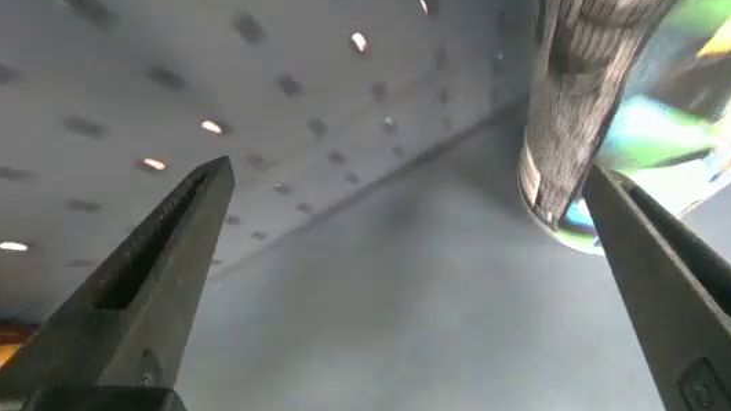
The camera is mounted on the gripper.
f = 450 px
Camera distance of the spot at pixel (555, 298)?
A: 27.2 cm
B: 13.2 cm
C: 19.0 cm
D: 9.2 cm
C: 19.0 cm
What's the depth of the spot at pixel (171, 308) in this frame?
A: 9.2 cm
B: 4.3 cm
A: 9.2 cm
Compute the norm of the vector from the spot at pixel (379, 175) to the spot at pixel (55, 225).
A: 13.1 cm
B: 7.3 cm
A: 13.1 cm
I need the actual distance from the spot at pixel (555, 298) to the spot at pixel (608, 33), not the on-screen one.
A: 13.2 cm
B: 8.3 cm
A: 13.2 cm
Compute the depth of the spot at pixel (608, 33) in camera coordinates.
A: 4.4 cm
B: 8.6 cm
B: 8.6 cm
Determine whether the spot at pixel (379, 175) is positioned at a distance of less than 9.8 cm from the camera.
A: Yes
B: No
B: No
